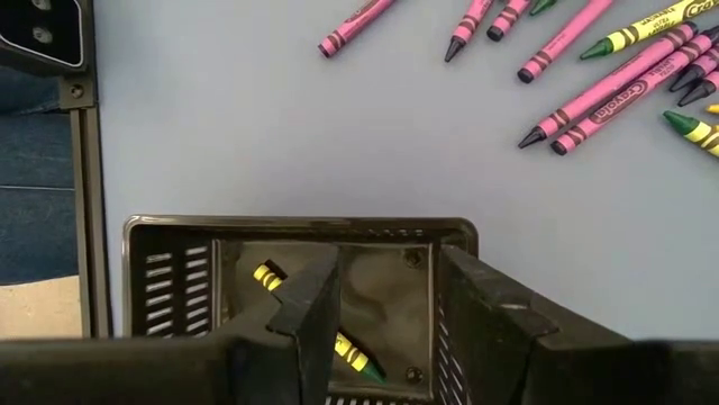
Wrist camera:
1. If a spotlight sweeping sideways lit the purple crayon at column 677, row 37 first and then the yellow crayon at column 355, row 358, which way was it moving, right or left?
left
2. If the purple crayon at column 677, row 37 and the yellow crayon at column 355, row 358 were packed into a tray keeping their left-to-right order from the photo, which end would the purple crayon at column 677, row 37 go in, right or left?
right
